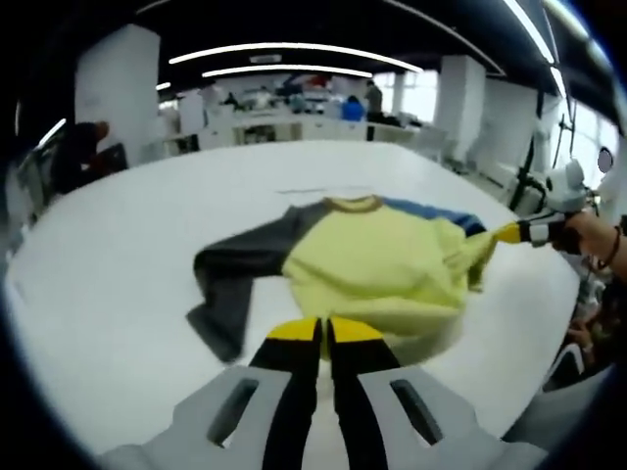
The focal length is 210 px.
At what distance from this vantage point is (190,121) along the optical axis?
5.631ft

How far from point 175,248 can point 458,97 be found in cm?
473.6

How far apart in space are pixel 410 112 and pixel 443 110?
1.242 m

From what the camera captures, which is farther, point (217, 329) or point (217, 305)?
point (217, 305)

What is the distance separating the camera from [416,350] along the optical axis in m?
0.178

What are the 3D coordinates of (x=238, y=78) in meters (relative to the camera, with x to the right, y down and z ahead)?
(-2.328, -4.257, 4.408)

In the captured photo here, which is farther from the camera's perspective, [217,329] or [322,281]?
[322,281]

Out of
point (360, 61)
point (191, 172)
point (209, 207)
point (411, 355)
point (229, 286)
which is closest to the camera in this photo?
point (411, 355)

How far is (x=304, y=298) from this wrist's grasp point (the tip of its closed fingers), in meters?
0.118

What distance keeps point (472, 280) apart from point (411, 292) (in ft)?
0.439

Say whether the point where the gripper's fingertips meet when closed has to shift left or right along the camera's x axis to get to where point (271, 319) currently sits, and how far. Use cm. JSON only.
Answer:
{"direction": "left", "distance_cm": 5.2}

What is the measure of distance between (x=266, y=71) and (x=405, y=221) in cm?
629.9

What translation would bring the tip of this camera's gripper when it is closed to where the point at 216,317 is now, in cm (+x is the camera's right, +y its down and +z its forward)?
(-11.1, 4.5, 6.6)

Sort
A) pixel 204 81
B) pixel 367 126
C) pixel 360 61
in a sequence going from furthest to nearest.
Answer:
pixel 360 61 → pixel 204 81 → pixel 367 126

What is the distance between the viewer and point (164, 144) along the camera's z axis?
1.873 m

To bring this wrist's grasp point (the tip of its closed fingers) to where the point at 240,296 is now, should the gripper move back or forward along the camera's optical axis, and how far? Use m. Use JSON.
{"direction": "forward", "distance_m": 0.102}

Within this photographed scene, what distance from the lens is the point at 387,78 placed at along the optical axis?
4.768 meters

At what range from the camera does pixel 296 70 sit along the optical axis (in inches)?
183.04

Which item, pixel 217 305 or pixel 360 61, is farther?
pixel 360 61

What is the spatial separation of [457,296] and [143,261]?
461 mm

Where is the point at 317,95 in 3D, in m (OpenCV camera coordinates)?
(-0.086, -3.854, 5.110)

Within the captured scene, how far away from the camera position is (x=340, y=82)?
5.017 meters

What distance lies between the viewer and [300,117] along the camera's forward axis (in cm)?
234.4

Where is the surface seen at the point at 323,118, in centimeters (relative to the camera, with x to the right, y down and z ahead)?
(3.7, -142.3, 242.1)

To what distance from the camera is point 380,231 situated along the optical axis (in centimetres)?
35.4

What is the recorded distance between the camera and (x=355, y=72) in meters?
4.938

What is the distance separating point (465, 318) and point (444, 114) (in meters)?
4.763
